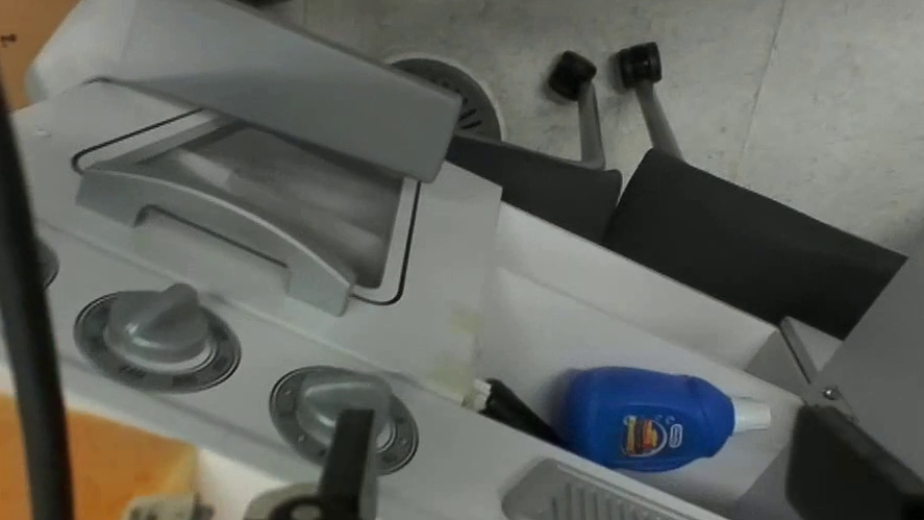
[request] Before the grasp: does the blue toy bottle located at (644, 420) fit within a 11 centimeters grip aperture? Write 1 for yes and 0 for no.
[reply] 1
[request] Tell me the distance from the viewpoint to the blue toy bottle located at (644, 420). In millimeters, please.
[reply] 481 millimeters
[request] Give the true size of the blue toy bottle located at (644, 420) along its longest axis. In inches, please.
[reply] 4.6 inches
